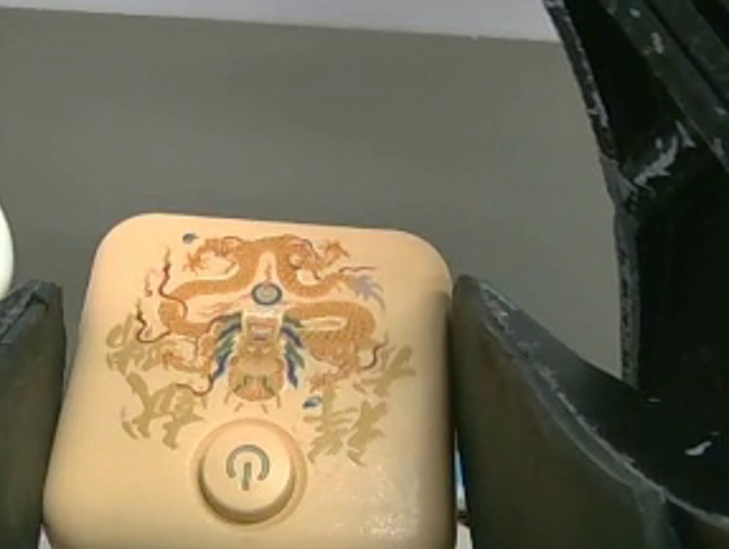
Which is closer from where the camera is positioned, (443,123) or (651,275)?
(651,275)

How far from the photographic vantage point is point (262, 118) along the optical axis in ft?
0.99

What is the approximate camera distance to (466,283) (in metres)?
0.15

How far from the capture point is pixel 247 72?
0.31 meters

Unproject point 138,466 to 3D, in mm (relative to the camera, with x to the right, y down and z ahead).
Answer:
(-29, 25, 129)

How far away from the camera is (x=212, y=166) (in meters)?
0.29

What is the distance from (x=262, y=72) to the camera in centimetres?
31.3

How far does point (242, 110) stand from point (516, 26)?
0.14m

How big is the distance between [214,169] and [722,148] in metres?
0.18

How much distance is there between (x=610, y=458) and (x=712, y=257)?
0.222 feet

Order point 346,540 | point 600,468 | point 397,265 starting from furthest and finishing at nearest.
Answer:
point 397,265 → point 346,540 → point 600,468

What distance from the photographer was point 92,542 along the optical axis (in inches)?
4.95

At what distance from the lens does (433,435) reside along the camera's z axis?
13.6cm

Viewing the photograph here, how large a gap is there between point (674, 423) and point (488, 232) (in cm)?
18.6

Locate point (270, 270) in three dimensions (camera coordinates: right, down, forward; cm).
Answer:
(-1.4, -0.1, 14.6)

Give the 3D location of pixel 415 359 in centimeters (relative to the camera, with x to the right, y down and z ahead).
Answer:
(0.7, 1.1, 14.1)

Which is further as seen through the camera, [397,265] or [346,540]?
[397,265]

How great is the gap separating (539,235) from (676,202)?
13.9 centimetres

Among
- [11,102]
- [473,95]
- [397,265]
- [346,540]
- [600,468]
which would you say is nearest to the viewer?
[600,468]

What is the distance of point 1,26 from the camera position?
0.31 m

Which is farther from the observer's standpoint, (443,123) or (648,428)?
(443,123)

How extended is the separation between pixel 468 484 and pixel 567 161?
17.5cm

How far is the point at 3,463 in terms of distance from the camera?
0.396ft
